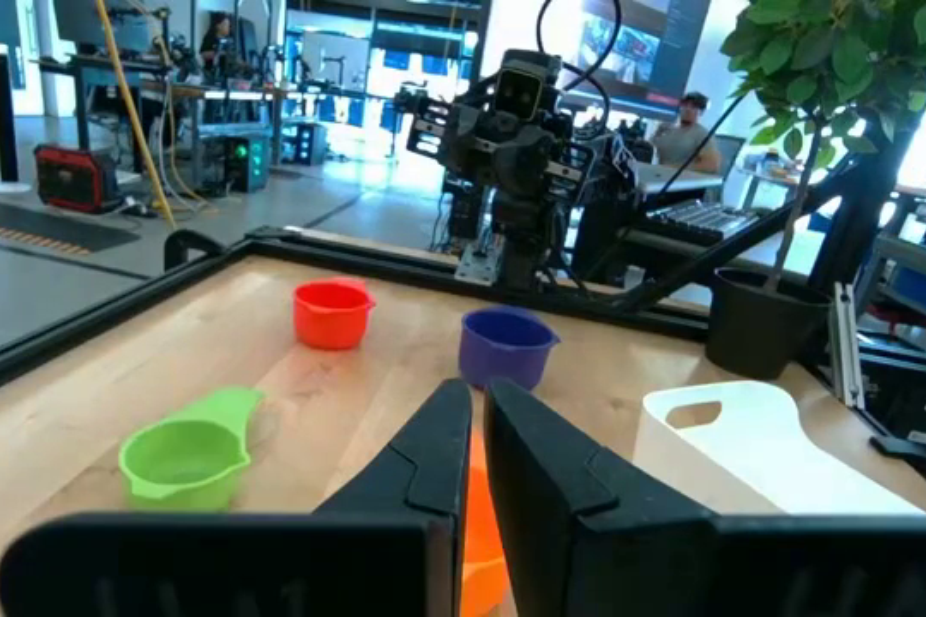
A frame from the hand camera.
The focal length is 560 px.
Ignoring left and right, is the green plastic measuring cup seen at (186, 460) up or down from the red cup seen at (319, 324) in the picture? down
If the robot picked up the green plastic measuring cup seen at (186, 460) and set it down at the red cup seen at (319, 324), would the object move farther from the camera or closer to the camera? farther
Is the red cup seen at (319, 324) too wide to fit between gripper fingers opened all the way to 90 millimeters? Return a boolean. false
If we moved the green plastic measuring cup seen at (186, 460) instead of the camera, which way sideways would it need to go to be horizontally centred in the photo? right
